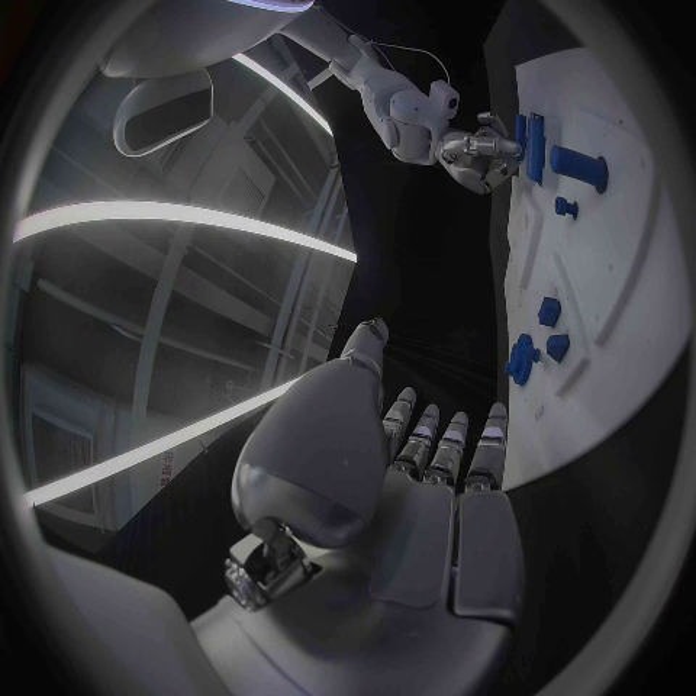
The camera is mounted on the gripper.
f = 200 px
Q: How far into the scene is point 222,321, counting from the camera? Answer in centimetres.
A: 211.2 cm
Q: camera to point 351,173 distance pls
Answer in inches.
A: 56.1 in
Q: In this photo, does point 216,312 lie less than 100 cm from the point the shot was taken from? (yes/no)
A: No
